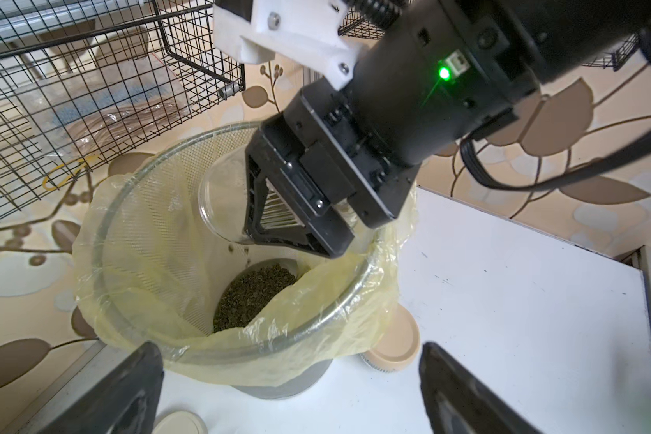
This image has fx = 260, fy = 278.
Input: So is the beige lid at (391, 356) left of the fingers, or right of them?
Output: Right
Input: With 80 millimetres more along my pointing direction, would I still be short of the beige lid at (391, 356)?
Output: Yes
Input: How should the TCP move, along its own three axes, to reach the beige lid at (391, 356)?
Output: 128 millimetres to the right, 217 millimetres down and 153 millimetres forward
